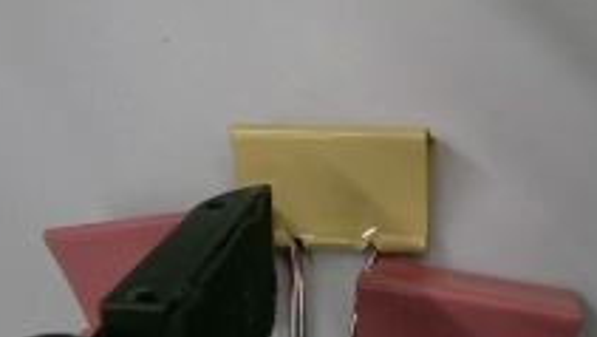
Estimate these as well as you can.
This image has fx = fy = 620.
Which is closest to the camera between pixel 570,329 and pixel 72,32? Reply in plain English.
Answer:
I'd say pixel 570,329.
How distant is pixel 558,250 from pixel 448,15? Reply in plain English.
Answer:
Straight line: 2.5 inches.
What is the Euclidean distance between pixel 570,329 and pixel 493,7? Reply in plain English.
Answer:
The distance is about 3.2 inches.
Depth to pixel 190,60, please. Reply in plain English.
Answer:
That's 6.6 inches.
